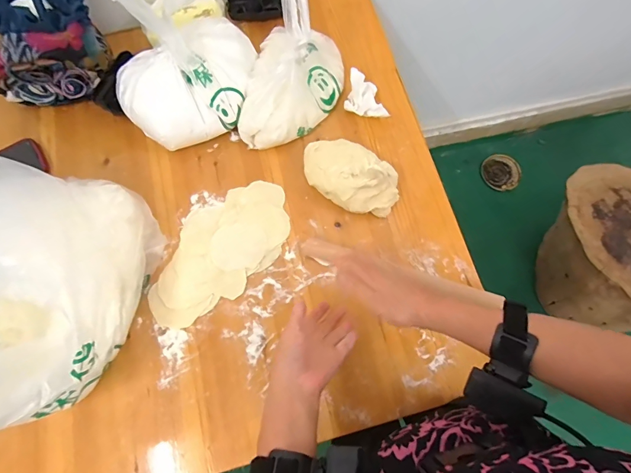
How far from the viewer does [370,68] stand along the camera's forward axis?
70.4 centimetres

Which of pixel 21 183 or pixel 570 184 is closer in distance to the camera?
pixel 21 183

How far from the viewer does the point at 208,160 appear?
65.3 cm

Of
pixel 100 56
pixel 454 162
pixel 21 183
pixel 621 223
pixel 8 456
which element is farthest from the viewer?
pixel 454 162

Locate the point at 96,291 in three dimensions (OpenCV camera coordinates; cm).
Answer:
(-26.8, 6.8, 48.8)

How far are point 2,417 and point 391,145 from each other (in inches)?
24.19

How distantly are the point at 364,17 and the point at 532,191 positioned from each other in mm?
1015

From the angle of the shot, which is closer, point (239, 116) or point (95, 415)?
point (95, 415)

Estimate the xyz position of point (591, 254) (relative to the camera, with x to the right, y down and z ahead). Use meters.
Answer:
(0.690, 0.044, 0.916)

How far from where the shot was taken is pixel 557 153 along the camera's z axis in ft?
4.601

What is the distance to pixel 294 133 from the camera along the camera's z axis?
2.093 ft

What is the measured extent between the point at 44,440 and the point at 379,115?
68.1cm

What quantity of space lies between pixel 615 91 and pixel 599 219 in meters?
0.699

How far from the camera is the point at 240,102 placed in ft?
2.090

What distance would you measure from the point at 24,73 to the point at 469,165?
128.8cm

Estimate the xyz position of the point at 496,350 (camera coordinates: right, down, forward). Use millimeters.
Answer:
(172, 108, 352)

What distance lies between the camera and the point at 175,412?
533 mm

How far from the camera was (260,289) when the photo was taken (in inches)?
22.68

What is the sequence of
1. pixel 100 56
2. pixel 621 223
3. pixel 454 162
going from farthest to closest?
1. pixel 454 162
2. pixel 621 223
3. pixel 100 56

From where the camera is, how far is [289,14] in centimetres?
55.2

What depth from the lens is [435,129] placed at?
1.304 m

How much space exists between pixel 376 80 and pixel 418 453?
0.600 m

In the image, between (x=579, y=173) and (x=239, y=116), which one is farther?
(x=579, y=173)
